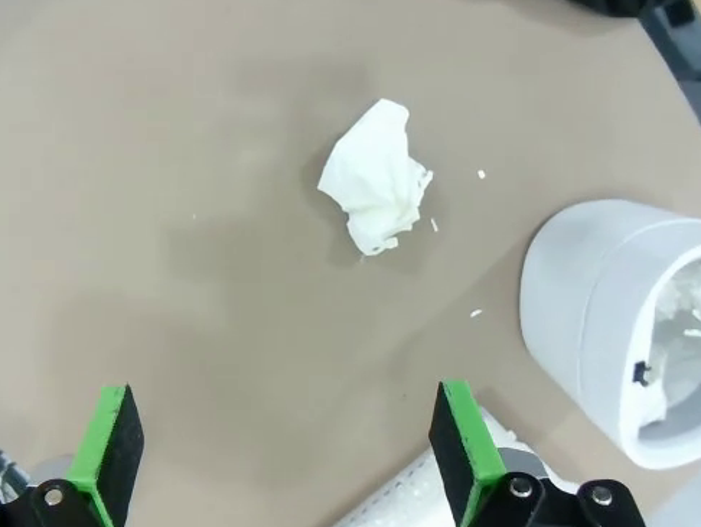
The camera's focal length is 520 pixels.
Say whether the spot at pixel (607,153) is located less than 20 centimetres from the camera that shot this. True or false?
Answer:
false
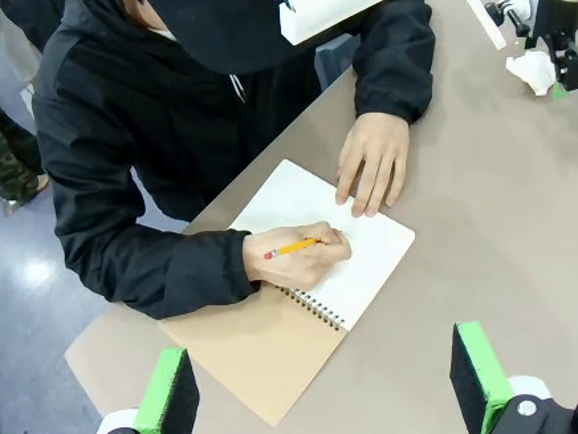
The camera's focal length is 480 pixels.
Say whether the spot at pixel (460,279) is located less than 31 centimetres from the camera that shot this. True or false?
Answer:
false
